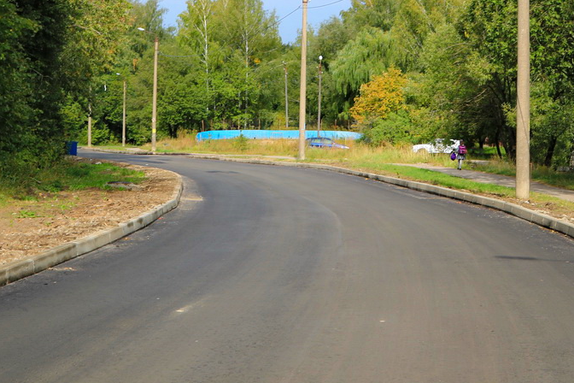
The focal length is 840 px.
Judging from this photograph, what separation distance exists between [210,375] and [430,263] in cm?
543

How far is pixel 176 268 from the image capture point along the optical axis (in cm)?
1014

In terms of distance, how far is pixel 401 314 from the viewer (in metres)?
7.63

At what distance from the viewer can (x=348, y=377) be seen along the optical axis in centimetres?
563

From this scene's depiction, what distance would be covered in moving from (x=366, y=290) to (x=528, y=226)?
7.54 m

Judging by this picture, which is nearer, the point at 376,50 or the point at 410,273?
the point at 410,273

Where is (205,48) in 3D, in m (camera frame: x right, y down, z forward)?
(-7.58, -13.28, 78.74)

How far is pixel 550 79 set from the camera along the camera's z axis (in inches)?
1258

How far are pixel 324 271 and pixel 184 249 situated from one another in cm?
267

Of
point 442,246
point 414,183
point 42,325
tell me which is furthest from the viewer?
point 414,183

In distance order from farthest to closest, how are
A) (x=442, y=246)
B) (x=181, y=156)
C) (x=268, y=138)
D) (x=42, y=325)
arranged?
(x=268, y=138) → (x=181, y=156) → (x=442, y=246) → (x=42, y=325)

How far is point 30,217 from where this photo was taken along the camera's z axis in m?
14.4

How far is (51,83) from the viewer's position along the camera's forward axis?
27.6 meters

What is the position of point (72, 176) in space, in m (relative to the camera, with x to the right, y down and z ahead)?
(-6.24, -0.42, 24.48)

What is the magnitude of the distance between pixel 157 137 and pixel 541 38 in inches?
2075

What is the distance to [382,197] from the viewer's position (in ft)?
68.7

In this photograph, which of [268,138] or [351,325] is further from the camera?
[268,138]

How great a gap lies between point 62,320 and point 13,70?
1282 cm

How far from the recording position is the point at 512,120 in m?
36.2

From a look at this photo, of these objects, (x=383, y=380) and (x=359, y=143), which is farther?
(x=359, y=143)

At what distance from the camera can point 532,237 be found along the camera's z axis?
544 inches

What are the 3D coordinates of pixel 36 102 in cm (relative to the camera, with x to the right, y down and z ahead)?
(-774, -274, 2613)

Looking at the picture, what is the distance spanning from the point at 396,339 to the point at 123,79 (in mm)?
67589
